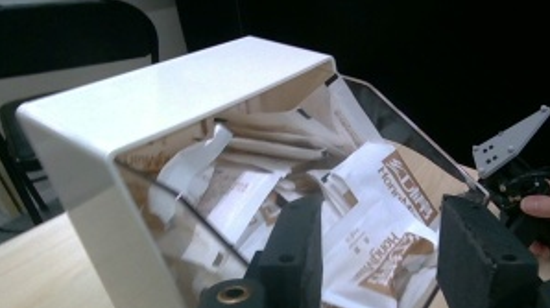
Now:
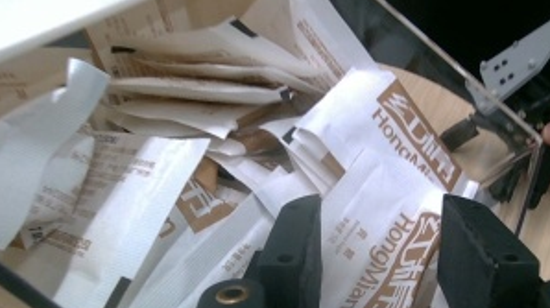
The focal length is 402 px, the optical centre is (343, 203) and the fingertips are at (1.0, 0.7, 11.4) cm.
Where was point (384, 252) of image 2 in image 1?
[379, 253]
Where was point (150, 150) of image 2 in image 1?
[245, 177]
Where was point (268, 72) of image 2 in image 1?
[313, 140]
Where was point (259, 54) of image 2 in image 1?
[309, 128]
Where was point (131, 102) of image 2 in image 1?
[228, 152]
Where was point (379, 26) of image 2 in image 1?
[387, 117]
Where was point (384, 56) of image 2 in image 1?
[389, 135]
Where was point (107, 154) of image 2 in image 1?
[217, 179]
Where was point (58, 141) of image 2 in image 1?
[199, 167]
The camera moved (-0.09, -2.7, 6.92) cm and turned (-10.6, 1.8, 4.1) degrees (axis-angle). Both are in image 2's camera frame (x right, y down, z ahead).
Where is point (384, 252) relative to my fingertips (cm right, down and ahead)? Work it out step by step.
In image 1: (379, 253)
Lens distortion: small
Corrected for the turn = (379, 253) rotated by (10.6, -1.8, -4.1) degrees = (367, 176)
Disparity in y = 176 − 252 = -76 px
Pixels from centre = 176 − 203 = -27 px
Depth = (focal length × move down − pixels from centre × move ahead) / disparity = (402 × (-2.7) − (-27) × 6.92) / (-76) = (-1085.4 − (-186.84)) / (-76) = -898.56 / (-76) = 11.8 cm
Right of the camera = (x − centre x) × depth / focal length = (384 − 343) × 11.8 / 402 = 1.2 cm
Down from the camera = (y − centre y) × depth / focal length = (252 − 203) × 11.8 / 402 = 1.4 cm
Offset = (right, down, depth) − fingertips = (1.2, 1.4, 11.8) − (1.0, 0.7, 11.4) = (0.2, 0.7, 0.4) cm
Between the fingers? yes
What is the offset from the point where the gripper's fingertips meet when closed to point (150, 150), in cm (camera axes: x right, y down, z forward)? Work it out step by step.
In image 1: (245, 177)
Lens distortion: small
Corrected for the turn = (245, 177) rotated by (10.6, -1.8, -4.1) degrees = (224, 108)
Disparity in x = 224 − 150 = 74 px
Pixels from centre = 224 − 343 = -119 px
Depth = (focal length × move right − pixels from centre × move ahead) / disparity = (402 × (-0.09) − (-119) × 6.92) / 74 = (-36.18 − (-823.48)) / 74 = 787.3 / 74 = 10.6 cm
Right of the camera = (x − centre x) × depth / focal length = (150 − 343) × 10.6 / 402 = -5.1 cm
Down from the camera = (y − centre y) × depth / focal length = (150 − 203) × 10.6 / 402 = -1.4 cm
Offset = (right, down, depth) − fingertips = (-5.1, -1.4, 10.6) − (1.0, 0.7, 11.4) = (-6.1, -2.1, -0.8) cm
Between the fingers? no
